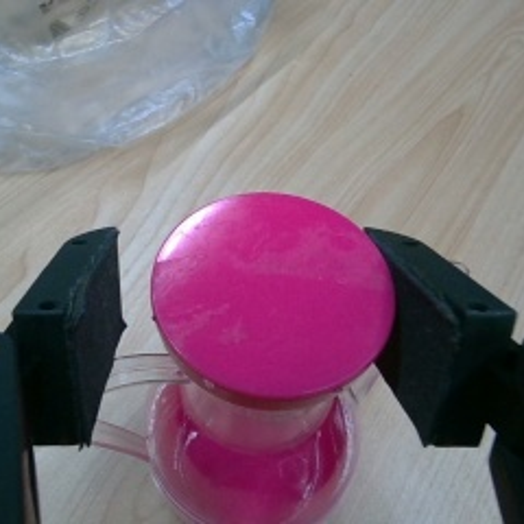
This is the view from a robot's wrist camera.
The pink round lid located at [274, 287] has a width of 4.4 centimeters.
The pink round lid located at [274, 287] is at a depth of 8.6 centimeters.
